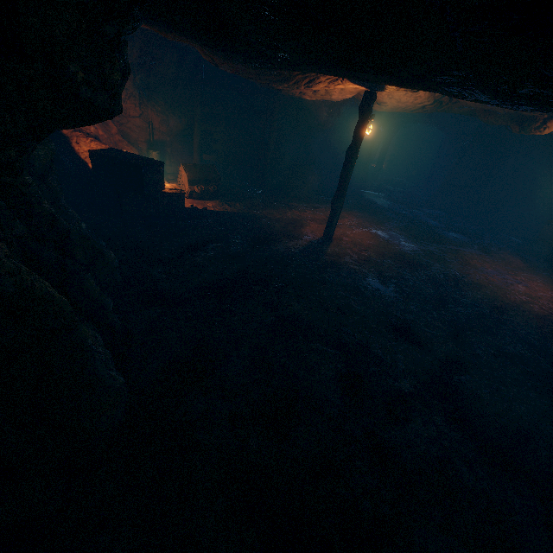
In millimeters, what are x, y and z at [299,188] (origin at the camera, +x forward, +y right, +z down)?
(14547, 1205, -4614)

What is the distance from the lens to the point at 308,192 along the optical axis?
48.3ft

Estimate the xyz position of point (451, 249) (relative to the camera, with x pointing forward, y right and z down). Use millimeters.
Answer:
(11500, 7277, -1132)

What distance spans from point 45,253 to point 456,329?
868 centimetres

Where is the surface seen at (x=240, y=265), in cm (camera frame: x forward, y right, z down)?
(773, -100, -30)

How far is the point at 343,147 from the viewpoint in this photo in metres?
16.4

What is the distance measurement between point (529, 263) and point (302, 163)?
38.3 ft

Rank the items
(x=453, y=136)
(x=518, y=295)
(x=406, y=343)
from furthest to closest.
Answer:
(x=453, y=136), (x=518, y=295), (x=406, y=343)

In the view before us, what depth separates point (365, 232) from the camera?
11.4 metres

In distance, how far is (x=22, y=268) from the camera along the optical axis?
10.9 ft

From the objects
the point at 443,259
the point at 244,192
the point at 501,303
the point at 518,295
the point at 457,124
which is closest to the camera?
the point at 501,303

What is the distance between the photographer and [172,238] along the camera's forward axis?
8156 mm

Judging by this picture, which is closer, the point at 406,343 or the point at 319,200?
the point at 406,343

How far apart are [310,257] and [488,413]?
559 cm

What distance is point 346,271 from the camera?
8.36 meters

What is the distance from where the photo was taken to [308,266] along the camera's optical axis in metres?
8.06

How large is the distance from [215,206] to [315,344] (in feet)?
25.6

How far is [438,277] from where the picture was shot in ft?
30.6

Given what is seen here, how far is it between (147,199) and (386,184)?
774 inches

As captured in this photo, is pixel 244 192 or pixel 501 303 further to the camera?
pixel 244 192

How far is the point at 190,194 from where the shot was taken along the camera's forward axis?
36.8 ft

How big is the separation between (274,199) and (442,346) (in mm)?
9829

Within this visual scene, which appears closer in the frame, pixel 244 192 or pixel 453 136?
pixel 244 192
